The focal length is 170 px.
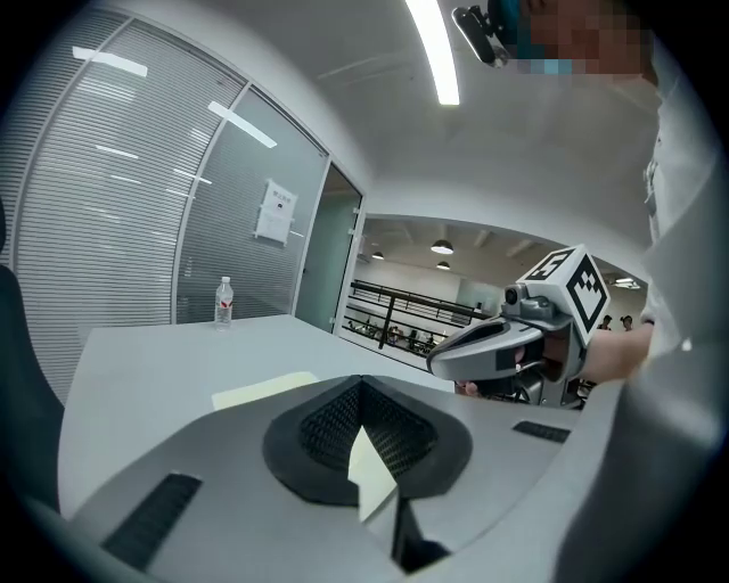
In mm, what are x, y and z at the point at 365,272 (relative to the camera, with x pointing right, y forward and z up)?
(46, 5645, 613)

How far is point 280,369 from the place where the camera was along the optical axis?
1.574 feet

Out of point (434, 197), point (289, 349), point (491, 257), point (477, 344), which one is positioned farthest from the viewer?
point (491, 257)

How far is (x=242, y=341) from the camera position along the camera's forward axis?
56.5 centimetres

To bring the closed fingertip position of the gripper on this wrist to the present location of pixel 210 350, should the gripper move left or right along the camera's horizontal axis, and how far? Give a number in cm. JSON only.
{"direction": "left", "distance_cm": 50.9}

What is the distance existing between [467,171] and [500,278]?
3971 mm

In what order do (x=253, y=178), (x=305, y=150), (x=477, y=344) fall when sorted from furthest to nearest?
(x=305, y=150) > (x=253, y=178) > (x=477, y=344)

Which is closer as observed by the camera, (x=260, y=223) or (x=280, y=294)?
(x=260, y=223)

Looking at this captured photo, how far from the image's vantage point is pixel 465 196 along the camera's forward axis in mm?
1969

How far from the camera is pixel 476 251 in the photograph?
4.711m

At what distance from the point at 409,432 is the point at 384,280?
546.7 cm

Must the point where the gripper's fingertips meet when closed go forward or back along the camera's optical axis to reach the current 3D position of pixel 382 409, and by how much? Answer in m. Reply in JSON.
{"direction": "back", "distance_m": 0.029}

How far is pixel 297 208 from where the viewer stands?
4.819 feet

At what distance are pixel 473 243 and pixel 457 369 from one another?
18.501ft

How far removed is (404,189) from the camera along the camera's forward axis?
2.318m

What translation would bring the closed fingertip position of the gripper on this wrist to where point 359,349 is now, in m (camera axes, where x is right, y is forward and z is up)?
(-0.028, 0.680, -0.220)

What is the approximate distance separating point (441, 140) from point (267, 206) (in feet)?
9.177

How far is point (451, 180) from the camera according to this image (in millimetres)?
2046

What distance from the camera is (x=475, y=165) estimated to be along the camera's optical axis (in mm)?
1898

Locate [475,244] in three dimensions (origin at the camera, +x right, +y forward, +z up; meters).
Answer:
(3.321, 4.504, 1.400)

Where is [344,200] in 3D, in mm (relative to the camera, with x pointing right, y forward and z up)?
(-277, 2323, 1313)

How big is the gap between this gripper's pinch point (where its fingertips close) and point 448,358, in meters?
0.073

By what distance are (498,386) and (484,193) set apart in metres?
2.684

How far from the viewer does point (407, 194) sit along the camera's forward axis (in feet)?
7.548

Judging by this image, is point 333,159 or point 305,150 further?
point 333,159

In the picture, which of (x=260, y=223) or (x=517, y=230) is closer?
(x=260, y=223)

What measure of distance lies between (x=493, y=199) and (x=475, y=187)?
0.304 meters
